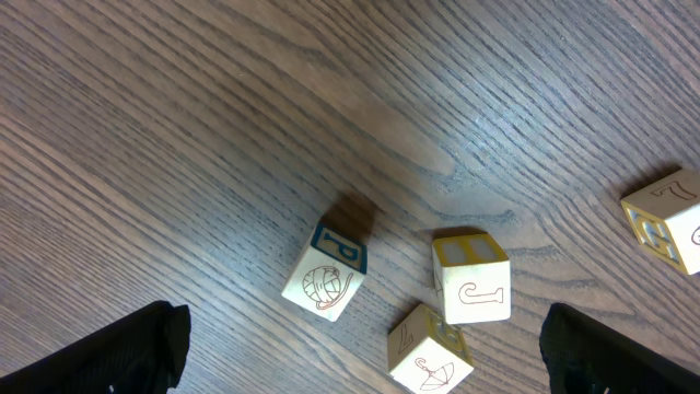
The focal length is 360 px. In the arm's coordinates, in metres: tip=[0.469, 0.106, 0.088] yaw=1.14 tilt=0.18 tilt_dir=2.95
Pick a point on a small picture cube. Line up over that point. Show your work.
Small picture cube: at (329, 273)
Where the gripper would land: (357, 212)
Offset right in the picture ≈ -0.011 m
Offset up in the picture ≈ -0.019 m
Picture right, in the arm's axes = (cos(yaw), sin(yaw)) = (cos(1.14), sin(1.14)) = (0.418, 0.909)
Picture up, in the arm's axes = (-sin(yaw), cos(yaw)) = (-0.909, 0.418)
Move = offset right × picture right + offset up × picture up = -0.011 × (0.418, 0.909) + (-0.019) × (-0.909, 0.418) = (0.013, -0.018) m
New position = tip + move = (0.469, 0.106) + (0.013, -0.018) = (0.482, 0.088) m
Length of the move = √(0.013² + (-0.018)²) = 0.022 m
Lined up before moving (within 0.02 m)? 0.022 ≥ 0.02, so no
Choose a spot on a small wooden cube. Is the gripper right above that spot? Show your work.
Small wooden cube: at (431, 364)
Where the gripper would land: (357, 212)
Offset right in the picture ≈ 0.038 m
Offset up in the picture ≈ -0.068 m
Picture right, in the arm's axes = (cos(yaw), sin(yaw)) = (cos(1.14), sin(1.14)) = (0.418, 0.909)
Picture up, in the arm's axes = (-sin(yaw), cos(yaw)) = (-0.909, 0.418)
Move = offset right × picture right + offset up × picture up = 0.038 × (0.418, 0.909) + (-0.068) × (-0.909, 0.418) = (0.078, 0.006) m
New position = tip + move = (0.469, 0.106) + (0.078, 0.006) = (0.547, 0.112) m
Length of the move = √(0.078² + 0.006²) = 0.078 m
Lined up (within 0.02 m)? 0.078 ≥ 0.02, so no
